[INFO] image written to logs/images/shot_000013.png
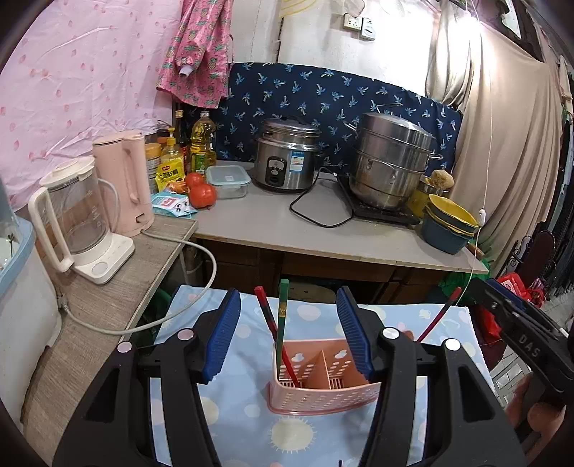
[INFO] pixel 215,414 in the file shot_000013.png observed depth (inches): 9.3
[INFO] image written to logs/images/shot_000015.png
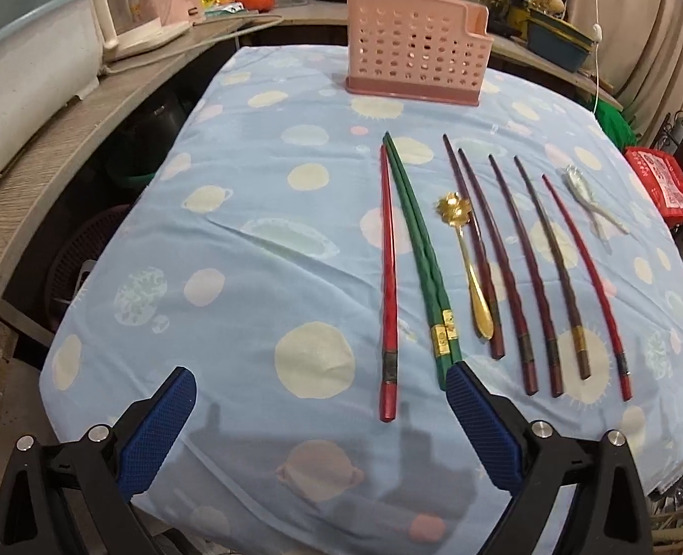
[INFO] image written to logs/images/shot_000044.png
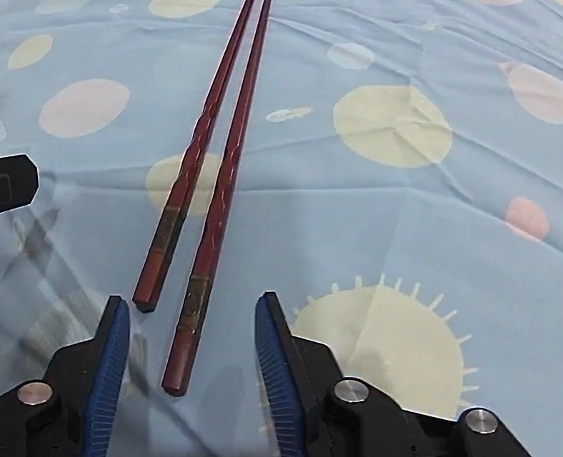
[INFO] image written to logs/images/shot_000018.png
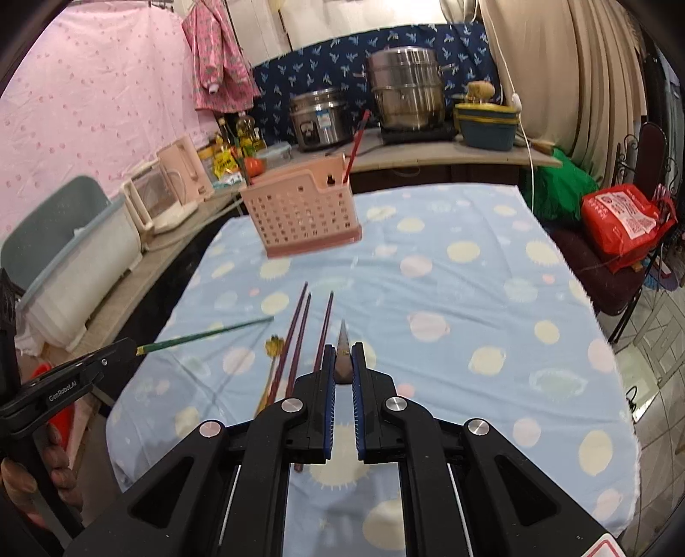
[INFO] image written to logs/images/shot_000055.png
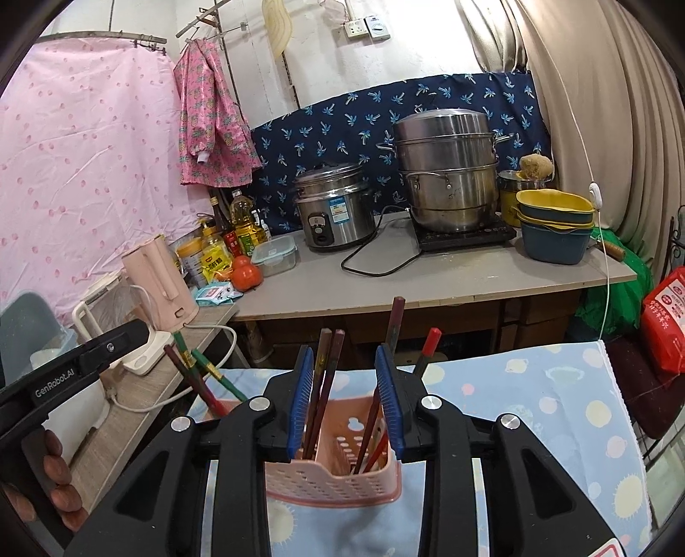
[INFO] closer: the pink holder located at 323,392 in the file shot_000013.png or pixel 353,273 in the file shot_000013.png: pink holder located at 323,392 in the file shot_000013.png
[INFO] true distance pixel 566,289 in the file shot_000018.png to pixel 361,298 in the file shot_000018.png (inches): 11.5
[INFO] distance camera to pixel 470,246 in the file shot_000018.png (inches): 14.9
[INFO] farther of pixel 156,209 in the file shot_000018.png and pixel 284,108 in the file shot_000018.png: pixel 284,108 in the file shot_000018.png
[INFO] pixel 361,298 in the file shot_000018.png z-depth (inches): 13.9
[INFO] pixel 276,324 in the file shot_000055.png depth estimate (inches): 31.2
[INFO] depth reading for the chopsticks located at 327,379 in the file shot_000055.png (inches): 8.2
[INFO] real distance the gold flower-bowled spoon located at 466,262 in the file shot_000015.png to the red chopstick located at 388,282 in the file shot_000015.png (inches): 2.5
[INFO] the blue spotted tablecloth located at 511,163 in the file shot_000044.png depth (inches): 6.8
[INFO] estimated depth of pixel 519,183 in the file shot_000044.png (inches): 6.6
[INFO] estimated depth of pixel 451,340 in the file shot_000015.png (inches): 6.9
